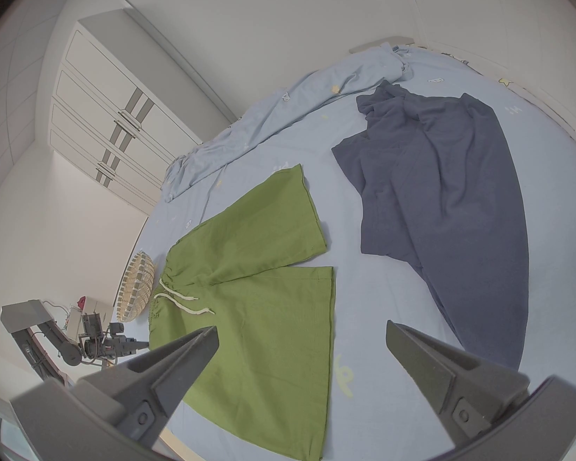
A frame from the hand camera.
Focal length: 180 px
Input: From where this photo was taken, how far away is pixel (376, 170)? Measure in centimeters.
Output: 27.6 centimeters
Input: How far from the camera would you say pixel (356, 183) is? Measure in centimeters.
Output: 30.4 centimeters
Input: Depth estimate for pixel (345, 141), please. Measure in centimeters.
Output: 38.3 centimeters
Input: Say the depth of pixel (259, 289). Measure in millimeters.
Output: 294 millimeters
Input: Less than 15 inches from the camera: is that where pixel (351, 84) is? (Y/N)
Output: N
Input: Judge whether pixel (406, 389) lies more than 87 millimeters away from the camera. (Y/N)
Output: Y
